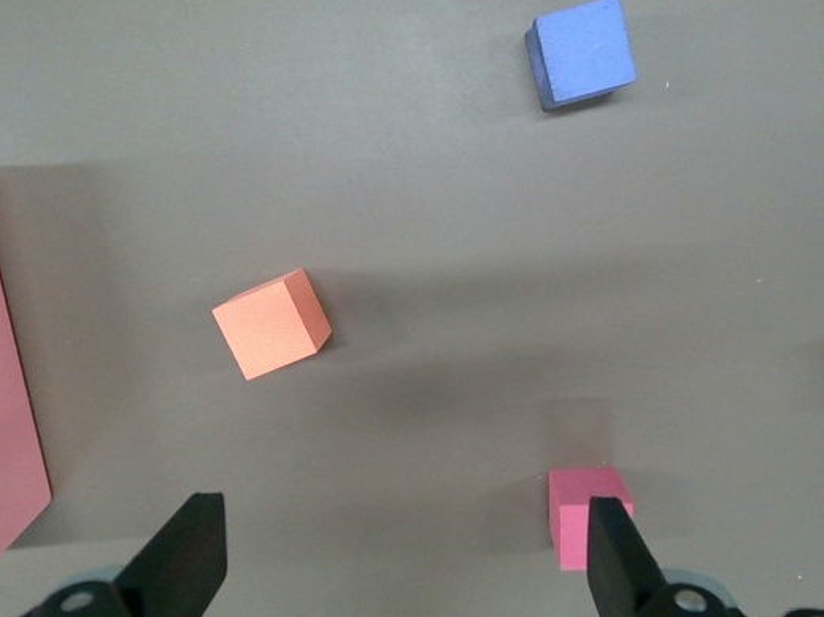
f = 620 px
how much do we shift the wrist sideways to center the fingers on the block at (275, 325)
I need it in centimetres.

left: 11.7

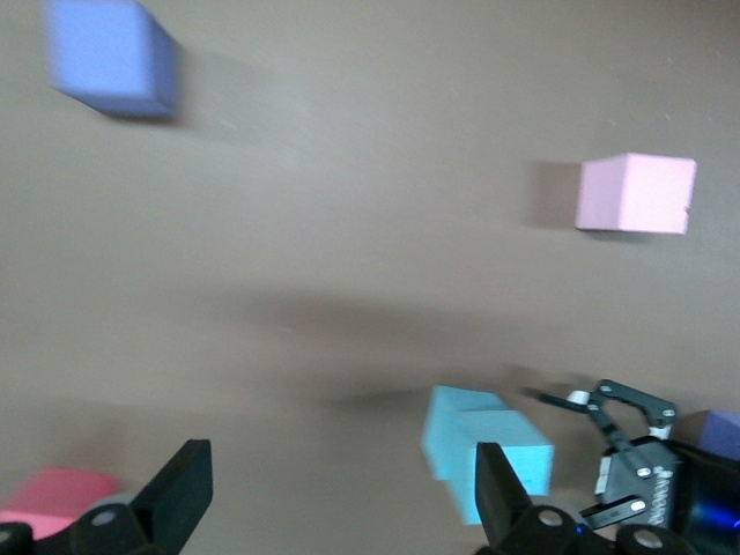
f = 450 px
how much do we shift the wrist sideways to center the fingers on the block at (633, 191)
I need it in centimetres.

right: 21.4

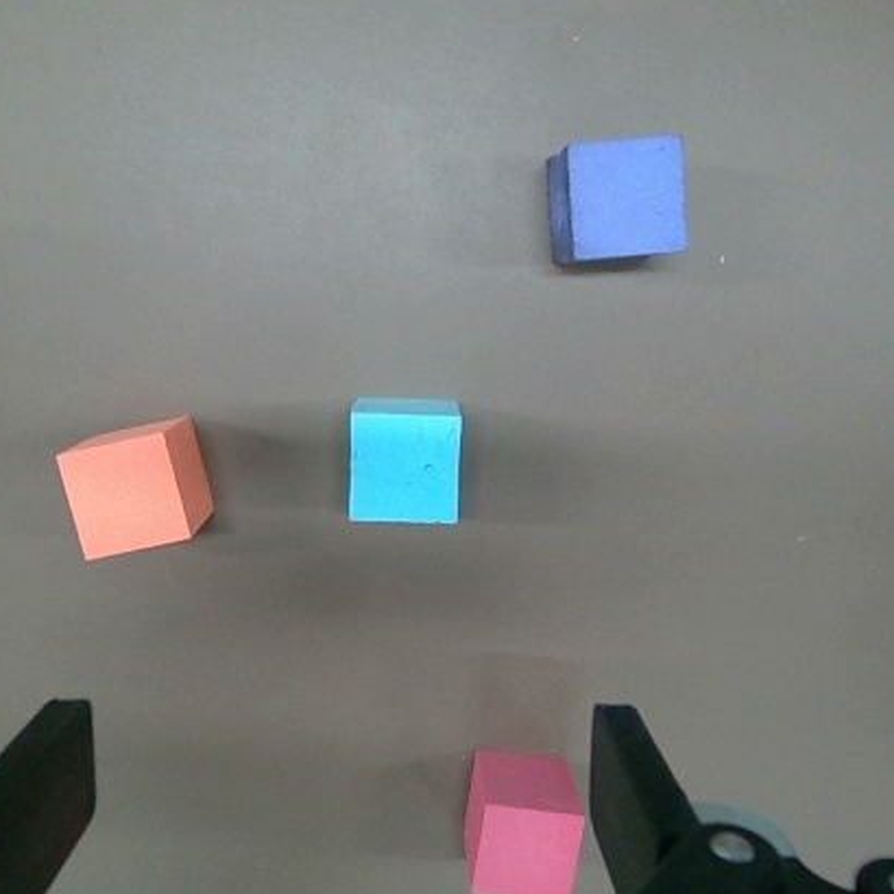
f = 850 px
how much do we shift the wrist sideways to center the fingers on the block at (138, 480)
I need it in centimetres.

left: 12.8

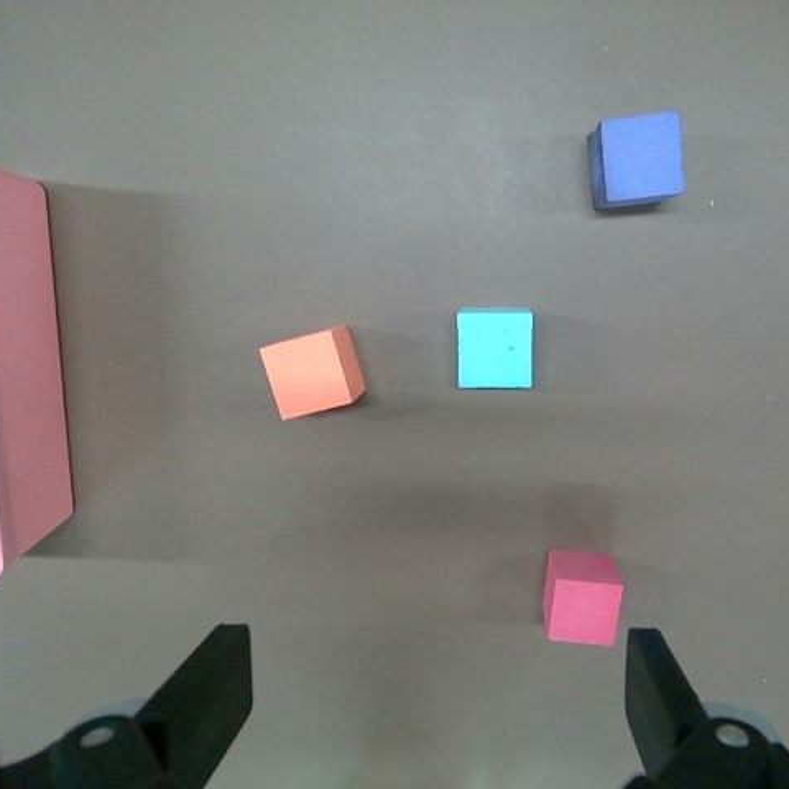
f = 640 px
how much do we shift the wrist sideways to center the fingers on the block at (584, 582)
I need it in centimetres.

right: 9.7

